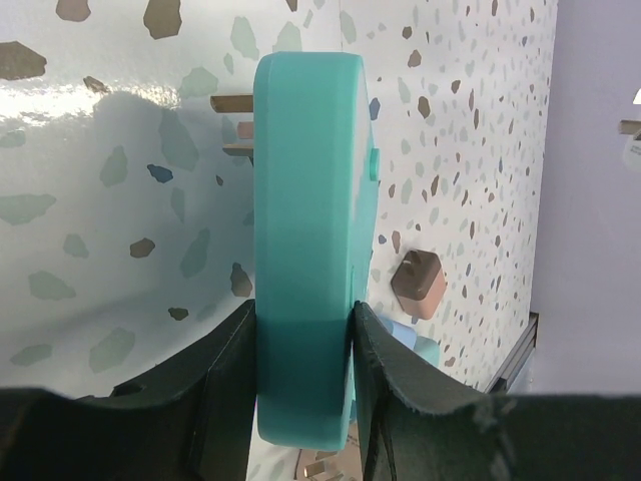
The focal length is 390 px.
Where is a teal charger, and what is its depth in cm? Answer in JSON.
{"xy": [314, 152], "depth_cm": 11.1}
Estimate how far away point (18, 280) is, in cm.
13.0
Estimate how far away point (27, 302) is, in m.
0.133
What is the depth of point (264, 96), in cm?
10.9
